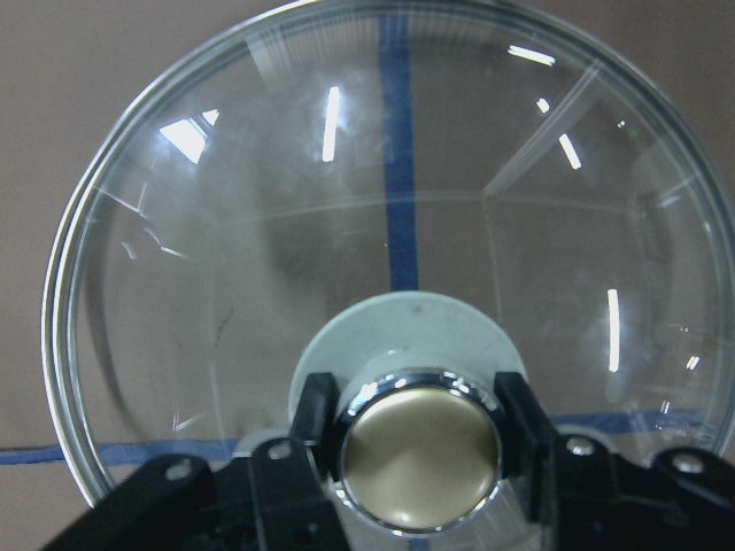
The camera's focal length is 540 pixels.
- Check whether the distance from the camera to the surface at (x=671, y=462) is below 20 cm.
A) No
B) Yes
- B
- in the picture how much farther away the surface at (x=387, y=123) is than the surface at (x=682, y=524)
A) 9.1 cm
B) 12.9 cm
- A
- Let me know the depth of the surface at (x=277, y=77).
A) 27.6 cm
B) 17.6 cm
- B
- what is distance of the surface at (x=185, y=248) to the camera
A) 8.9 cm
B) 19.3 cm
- B
